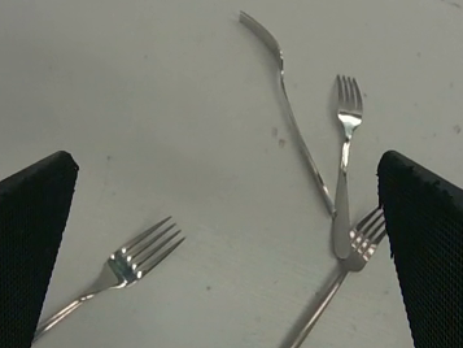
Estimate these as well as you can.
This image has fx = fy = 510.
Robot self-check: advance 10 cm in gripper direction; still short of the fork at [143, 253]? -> No.
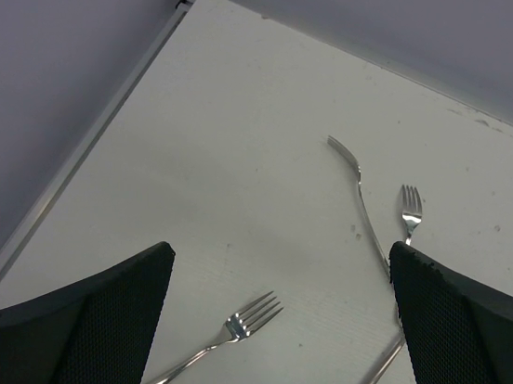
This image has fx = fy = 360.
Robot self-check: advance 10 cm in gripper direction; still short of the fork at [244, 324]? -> No.
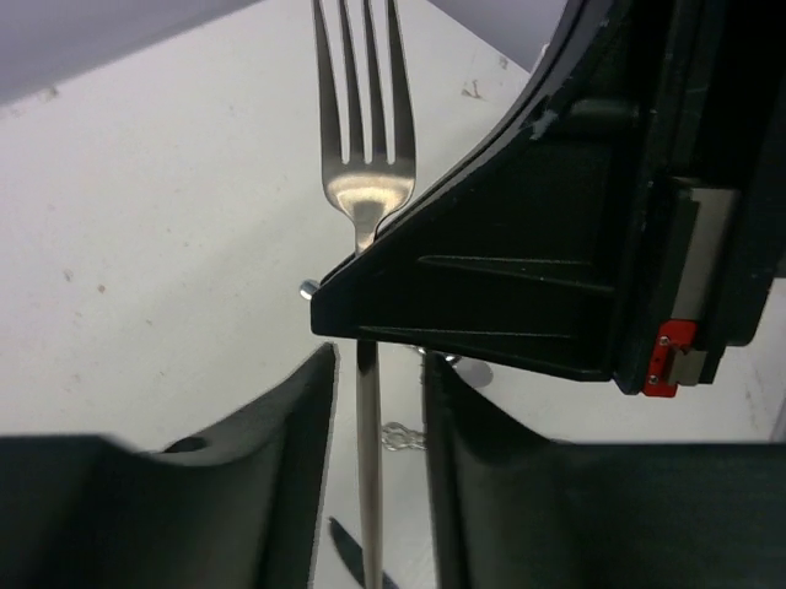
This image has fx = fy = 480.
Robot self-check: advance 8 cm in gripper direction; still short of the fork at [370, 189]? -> No.
